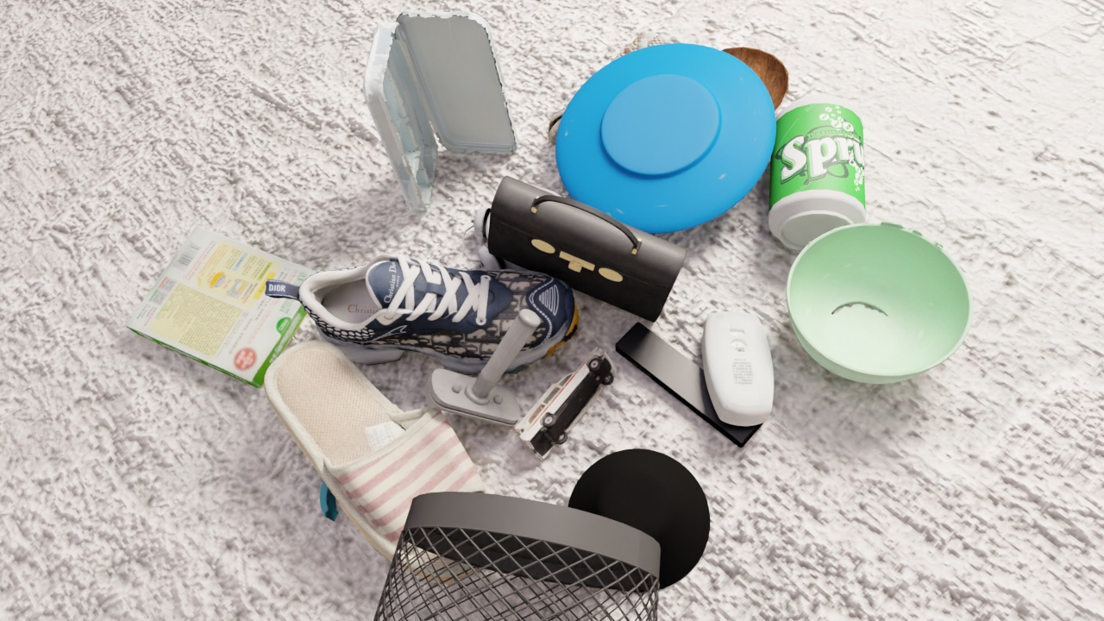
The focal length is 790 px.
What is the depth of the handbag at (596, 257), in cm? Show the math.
Edges: (487, 211), (673, 284)
True span across the view ≈ 17.2 cm
Span in the image = √((673 - 487)² + (284 - 211)²) = 200 px
Distance = focal length · true span / span in the image = 790 · 17.2 / 200 = 67.9 cm
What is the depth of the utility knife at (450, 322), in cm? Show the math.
Edges: (362, 278), (529, 299)
True span across the view ≈ 16.9 cm
Span in the image = √((529 - 362)² + (299 - 278)²) = 168 px
Distance = focal length · true span / span in the image = 790 · 16.9 / 168 = 79.5 cm
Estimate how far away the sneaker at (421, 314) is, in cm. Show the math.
Edges: (265, 292), (577, 322)
True span across the view ≈ 28.6 cm
Span in the image = √((577 - 265)² + (322 - 292)²) = 313 px
Distance = focal length · true span / span in the image = 790 · 28.6 / 313 = 72.2 cm
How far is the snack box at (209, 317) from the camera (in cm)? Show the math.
Edges: (160, 273), (294, 333)
True span across the view ≈ 15.4 cm
Span in the image = √((294 - 160)² + (333 - 273)²) = 147 px
Distance = focal length · true span / span in the image = 790 · 15.4 / 147 = 82.8 cm
